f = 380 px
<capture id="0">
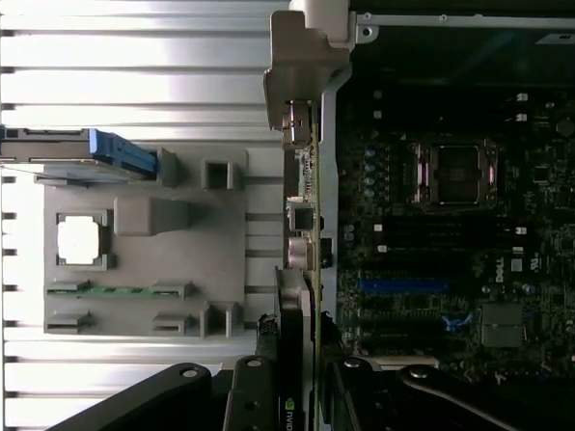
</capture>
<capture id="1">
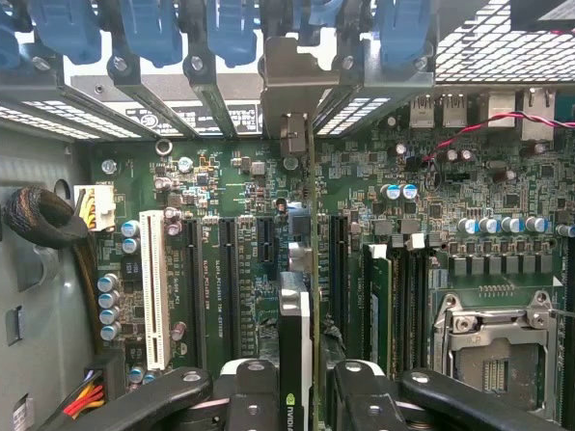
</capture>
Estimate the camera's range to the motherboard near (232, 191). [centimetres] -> 21.3
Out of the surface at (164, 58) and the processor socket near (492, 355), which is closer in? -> surface at (164, 58)
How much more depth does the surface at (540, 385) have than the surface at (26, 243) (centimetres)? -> 7.1
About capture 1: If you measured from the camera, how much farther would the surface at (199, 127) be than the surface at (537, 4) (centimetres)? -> 11.1
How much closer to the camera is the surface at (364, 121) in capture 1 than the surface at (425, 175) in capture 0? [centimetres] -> 23.0
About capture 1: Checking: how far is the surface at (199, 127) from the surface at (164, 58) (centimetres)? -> 9.7
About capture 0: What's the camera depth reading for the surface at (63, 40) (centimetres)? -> 40.8
